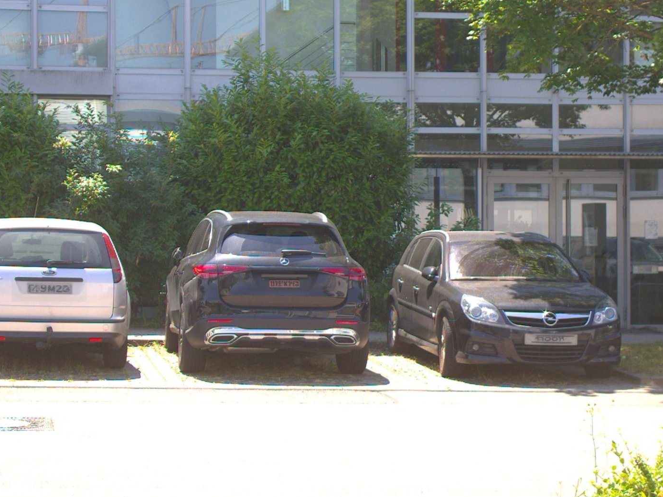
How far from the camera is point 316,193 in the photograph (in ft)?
71.3

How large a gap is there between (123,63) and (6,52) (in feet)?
5.98

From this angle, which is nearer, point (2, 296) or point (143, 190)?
point (2, 296)

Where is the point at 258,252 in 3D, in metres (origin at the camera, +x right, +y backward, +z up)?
(-0.72, -16.19, -0.04)

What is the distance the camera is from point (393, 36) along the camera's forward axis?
102ft

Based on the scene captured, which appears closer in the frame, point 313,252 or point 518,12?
point 313,252

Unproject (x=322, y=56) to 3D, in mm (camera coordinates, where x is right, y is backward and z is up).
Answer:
(-149, -27783, 3250)

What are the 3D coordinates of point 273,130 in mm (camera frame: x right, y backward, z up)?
(-775, -21891, 1572)

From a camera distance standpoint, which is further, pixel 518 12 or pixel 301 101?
pixel 301 101

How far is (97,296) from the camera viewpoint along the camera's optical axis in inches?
621

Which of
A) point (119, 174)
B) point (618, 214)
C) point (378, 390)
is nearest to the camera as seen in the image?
point (378, 390)

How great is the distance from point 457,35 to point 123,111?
821 cm

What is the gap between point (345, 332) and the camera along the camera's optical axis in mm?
15723

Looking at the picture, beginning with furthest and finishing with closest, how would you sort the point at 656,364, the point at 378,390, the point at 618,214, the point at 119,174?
the point at 618,214, the point at 119,174, the point at 656,364, the point at 378,390

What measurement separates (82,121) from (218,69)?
2.31 metres

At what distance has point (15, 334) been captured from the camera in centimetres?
1557

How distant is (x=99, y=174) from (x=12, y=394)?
843cm

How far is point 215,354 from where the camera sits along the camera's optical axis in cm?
1619

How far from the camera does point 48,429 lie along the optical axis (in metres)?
12.1

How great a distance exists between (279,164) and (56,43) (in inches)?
222

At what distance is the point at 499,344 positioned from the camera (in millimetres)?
15971

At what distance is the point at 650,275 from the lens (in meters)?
27.7

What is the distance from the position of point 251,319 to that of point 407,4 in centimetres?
1657
